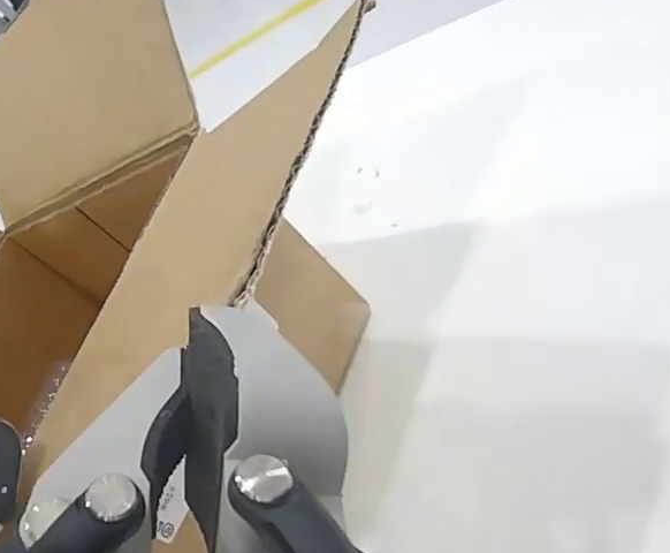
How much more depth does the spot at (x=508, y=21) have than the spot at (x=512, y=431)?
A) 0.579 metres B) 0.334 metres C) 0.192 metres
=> C
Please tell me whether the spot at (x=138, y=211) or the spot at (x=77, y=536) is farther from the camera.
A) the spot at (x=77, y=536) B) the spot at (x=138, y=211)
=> B
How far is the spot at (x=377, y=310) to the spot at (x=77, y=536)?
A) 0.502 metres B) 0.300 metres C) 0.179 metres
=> B
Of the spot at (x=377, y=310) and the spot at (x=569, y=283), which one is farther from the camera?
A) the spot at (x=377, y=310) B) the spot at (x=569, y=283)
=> A
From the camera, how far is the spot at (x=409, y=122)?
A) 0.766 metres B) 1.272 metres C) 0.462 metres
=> C
